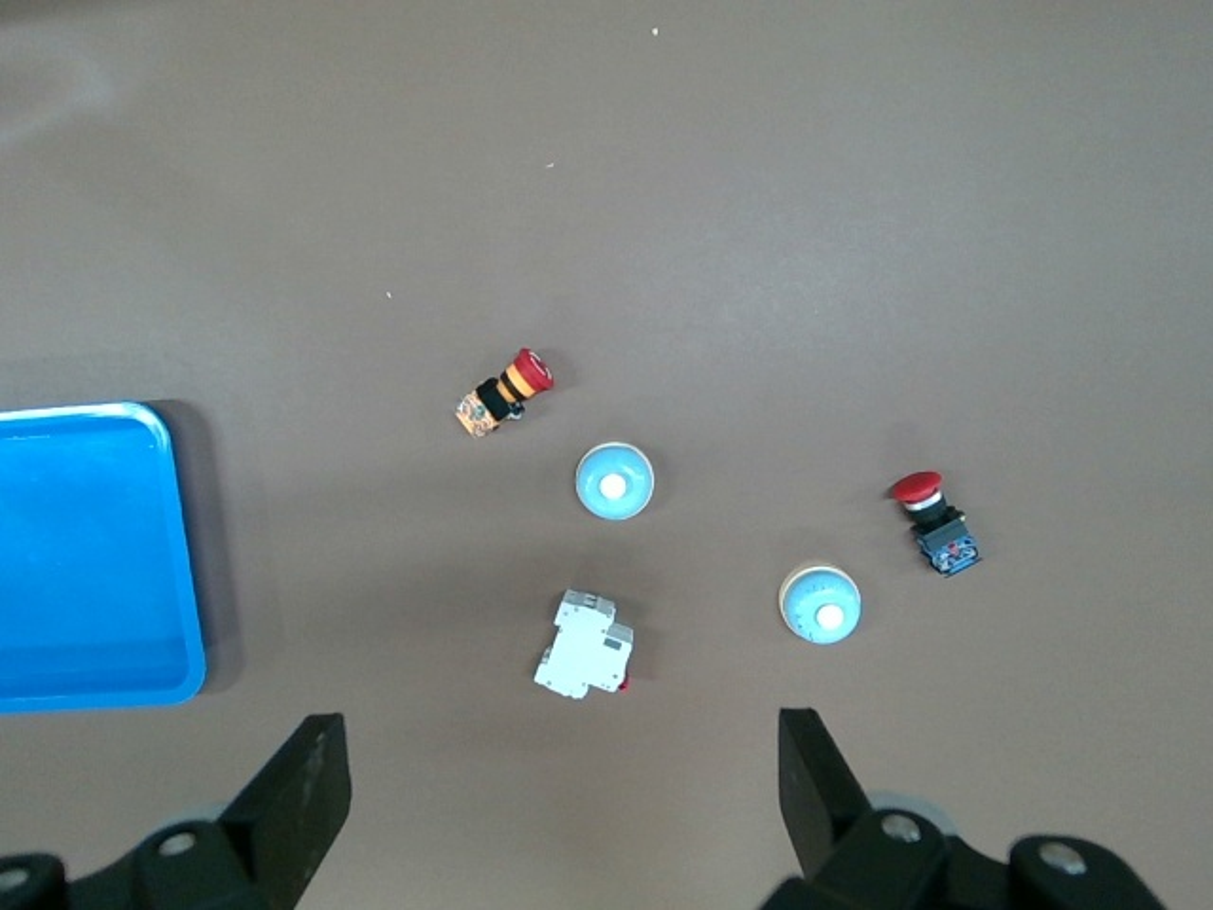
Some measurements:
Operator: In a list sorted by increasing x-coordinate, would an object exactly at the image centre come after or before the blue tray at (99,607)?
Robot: after
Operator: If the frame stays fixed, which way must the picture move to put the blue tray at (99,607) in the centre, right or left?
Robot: right
